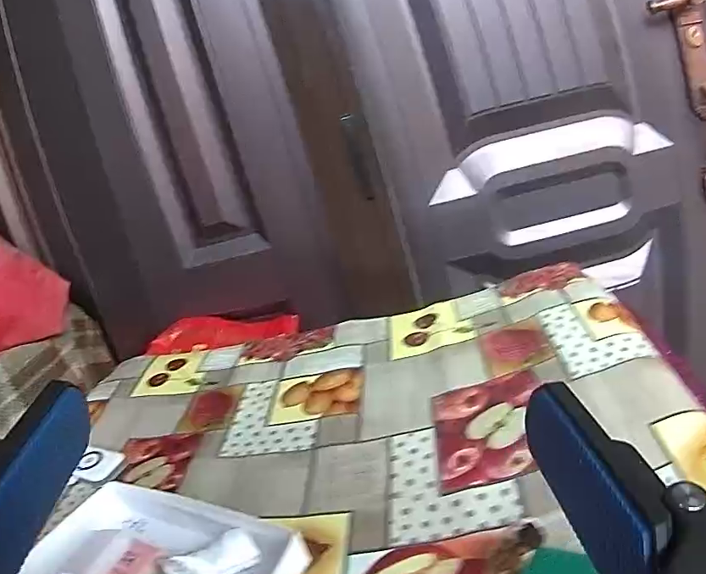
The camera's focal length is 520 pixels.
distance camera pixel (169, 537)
0.464 m
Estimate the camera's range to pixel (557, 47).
0.836 m
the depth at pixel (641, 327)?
0.586 m
